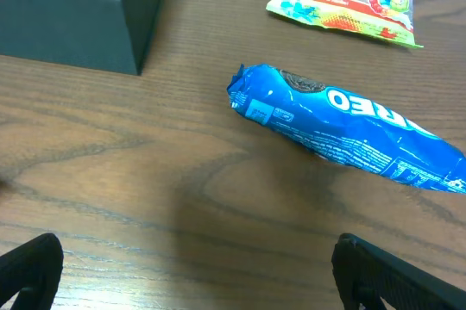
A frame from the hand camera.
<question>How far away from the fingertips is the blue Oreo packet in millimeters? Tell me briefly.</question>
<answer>Estimated at 153 mm.</answer>
